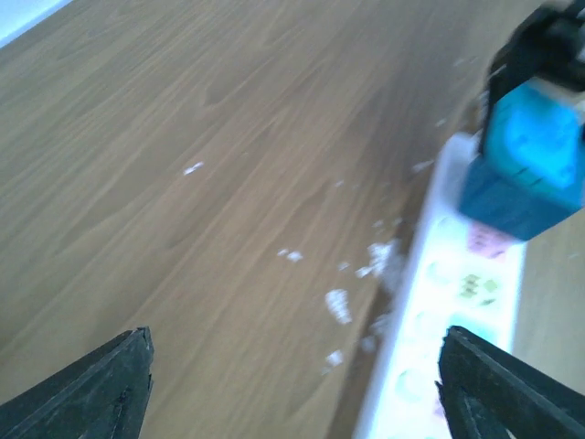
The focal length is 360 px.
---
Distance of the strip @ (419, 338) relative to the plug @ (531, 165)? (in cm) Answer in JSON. {"result_cm": 13.1}
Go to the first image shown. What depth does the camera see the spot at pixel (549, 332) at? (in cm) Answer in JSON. {"result_cm": 28.2}
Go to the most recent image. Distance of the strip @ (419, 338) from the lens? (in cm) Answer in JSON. {"result_cm": 24.2}
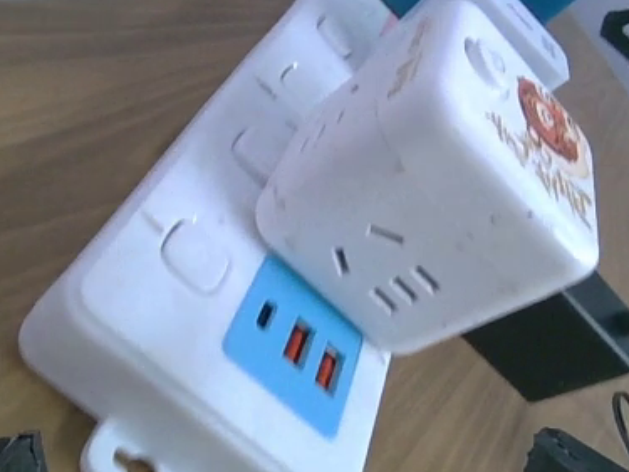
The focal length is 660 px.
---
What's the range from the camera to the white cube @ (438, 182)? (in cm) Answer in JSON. {"result_cm": 13.1}
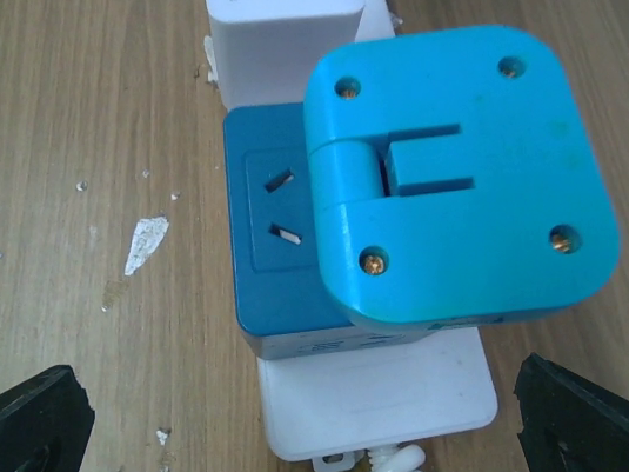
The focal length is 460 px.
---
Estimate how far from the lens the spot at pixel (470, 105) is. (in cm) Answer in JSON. {"result_cm": 9.8}
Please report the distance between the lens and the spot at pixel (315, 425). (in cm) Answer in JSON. {"result_cm": 14.9}
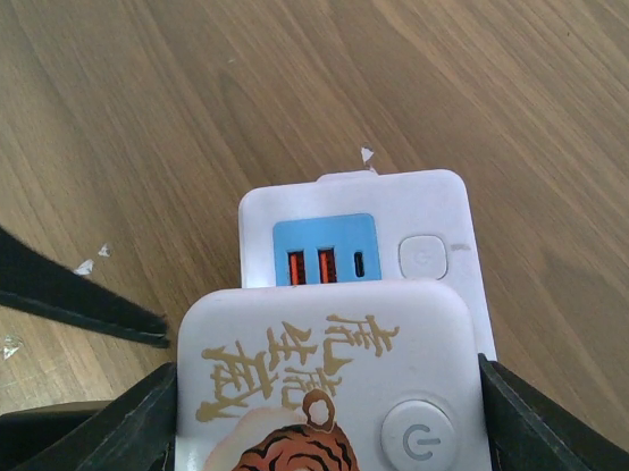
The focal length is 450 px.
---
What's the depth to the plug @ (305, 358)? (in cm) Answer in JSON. {"result_cm": 8.0}
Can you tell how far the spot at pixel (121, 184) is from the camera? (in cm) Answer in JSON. {"result_cm": 19.0}
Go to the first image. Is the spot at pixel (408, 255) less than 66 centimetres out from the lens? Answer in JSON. {"result": true}
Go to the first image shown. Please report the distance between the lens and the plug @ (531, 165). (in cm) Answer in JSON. {"result_cm": 21.7}
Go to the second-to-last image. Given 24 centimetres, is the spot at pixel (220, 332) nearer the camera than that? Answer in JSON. {"result": true}
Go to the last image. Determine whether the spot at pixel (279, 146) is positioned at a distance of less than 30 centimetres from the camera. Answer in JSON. {"result": true}
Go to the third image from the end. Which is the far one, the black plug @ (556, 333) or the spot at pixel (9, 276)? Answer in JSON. {"result": "black plug @ (556, 333)"}
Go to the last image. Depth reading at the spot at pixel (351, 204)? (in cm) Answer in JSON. {"result_cm": 14.8}
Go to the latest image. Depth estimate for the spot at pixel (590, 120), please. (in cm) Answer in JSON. {"result_cm": 18.3}
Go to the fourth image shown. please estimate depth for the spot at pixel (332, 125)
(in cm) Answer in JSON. {"result_cm": 19.0}
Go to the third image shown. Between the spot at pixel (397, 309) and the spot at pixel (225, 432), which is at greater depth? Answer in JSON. {"result": "spot at pixel (225, 432)"}
